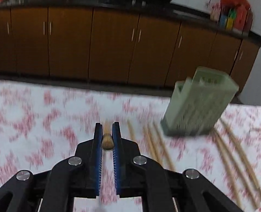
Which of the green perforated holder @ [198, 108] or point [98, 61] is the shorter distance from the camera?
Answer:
the green perforated holder @ [198, 108]
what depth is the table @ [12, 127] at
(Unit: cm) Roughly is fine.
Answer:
Close to 28 cm.
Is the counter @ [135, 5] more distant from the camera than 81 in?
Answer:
No.
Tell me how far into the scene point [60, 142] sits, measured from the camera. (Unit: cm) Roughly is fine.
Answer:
Close to 29 cm.
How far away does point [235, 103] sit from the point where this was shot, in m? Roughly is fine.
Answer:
Roughly 1.79 m.
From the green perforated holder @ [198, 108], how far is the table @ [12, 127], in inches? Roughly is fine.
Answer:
Around 15 in, point to point.
